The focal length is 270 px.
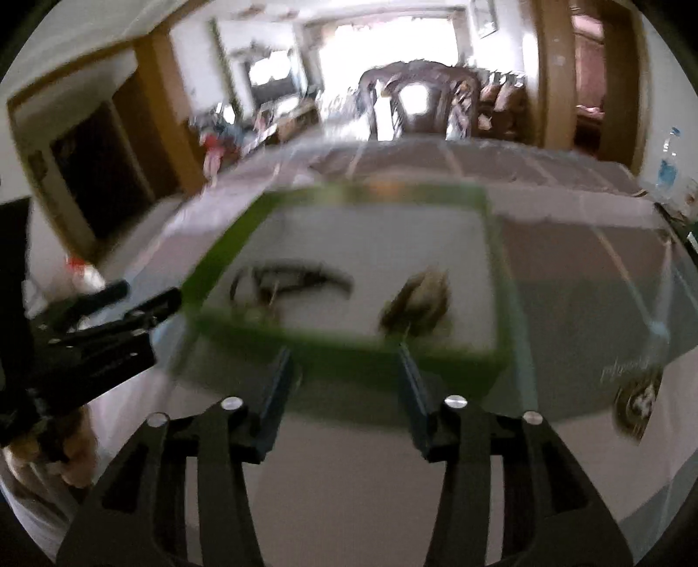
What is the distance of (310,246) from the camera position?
31.9 centimetres

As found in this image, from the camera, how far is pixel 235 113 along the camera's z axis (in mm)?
3112

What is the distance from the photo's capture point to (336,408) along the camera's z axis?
0.642ft

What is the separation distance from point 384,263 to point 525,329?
15.8 centimetres

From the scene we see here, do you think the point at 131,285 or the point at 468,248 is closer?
the point at 468,248

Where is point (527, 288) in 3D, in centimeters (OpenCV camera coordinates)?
(19.3, 0.5, 23.7)

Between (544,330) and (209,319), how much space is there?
0.974 feet

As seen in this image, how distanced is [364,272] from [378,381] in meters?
0.12

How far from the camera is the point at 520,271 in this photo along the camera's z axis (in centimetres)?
25.3

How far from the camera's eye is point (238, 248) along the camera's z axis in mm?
304

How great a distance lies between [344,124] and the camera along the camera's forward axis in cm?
392.3

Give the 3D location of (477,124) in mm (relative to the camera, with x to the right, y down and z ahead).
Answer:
(476, -571, 754)

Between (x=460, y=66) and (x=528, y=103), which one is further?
(x=528, y=103)

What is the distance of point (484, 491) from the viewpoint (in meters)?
0.04

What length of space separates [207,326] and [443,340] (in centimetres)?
19.7

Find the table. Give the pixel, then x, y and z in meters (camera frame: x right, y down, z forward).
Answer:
(567, 271), at (0.264, -0.015, 0.237)

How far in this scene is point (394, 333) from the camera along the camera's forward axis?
8.32 inches

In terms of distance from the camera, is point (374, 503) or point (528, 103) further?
point (528, 103)
